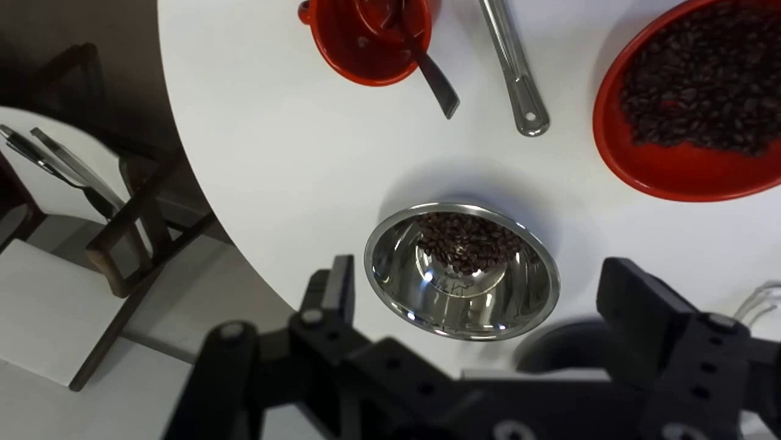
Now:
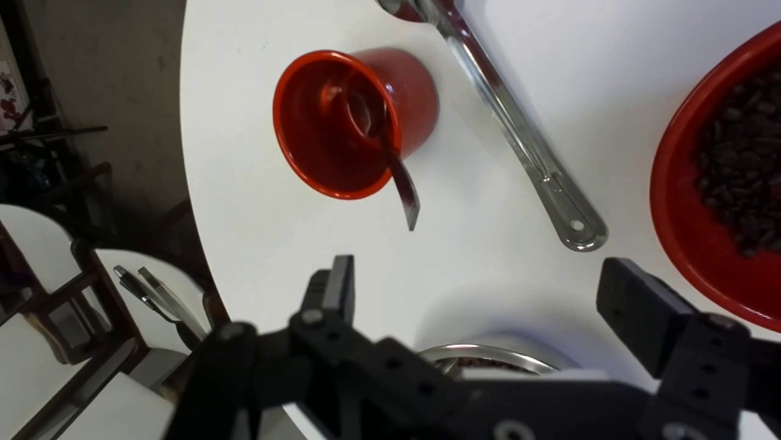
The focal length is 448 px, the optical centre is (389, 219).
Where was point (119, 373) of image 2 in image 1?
[15, 240]
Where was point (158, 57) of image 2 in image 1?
out of view
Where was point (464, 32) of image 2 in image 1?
out of view
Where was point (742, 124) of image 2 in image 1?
[658, 55]
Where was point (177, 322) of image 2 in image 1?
[84, 188]
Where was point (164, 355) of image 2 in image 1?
[64, 220]
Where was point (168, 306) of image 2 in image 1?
[72, 171]
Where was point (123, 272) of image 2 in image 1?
[10, 133]
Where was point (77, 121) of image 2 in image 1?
out of view
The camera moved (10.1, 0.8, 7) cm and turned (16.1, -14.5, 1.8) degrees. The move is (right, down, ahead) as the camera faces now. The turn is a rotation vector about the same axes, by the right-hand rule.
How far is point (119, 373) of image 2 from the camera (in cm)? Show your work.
Match in image 1: (15, 240)
Lens distortion: small
Corrected for the turn = (15, 240) rotated by (-16.1, 14.5, -1.8) degrees = (166, 367)
Parallax in x = 166 - 119 = 47 px
Pixels from centre = 166 - 389 = -223 px
Depth = (focal length * move right - pixels from centre * move ahead) / parallax = (448 * 10.1 - (-223) * 7) / 47 = (4524.8 - (-1561)) / 47 = 6085.8 / 47 = 129.5 cm
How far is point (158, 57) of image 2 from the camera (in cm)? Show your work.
Match in image 1: out of view, so can't triangulate
Depth by eye: about 136.9 cm
